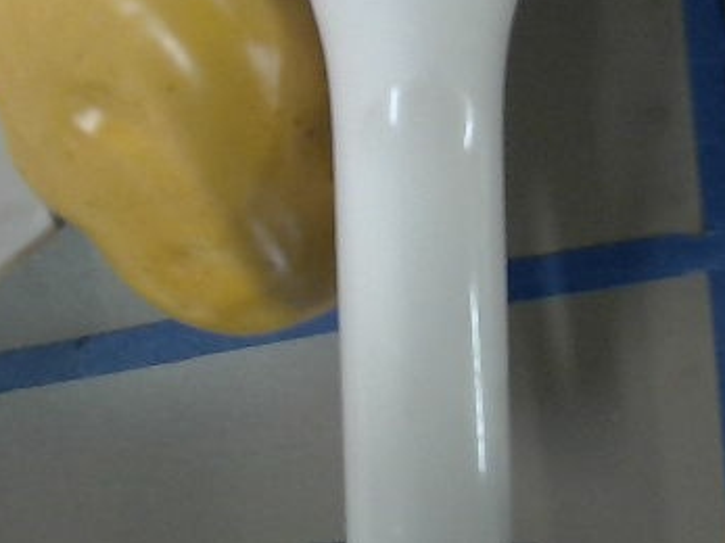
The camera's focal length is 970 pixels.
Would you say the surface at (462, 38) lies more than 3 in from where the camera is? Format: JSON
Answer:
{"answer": true}
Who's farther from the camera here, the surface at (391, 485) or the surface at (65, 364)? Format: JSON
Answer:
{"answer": "surface at (65, 364)"}
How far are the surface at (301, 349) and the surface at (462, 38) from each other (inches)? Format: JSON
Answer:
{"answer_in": 4}
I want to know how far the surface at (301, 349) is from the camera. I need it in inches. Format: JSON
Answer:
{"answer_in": 8}
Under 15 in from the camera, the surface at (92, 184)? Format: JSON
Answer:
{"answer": true}
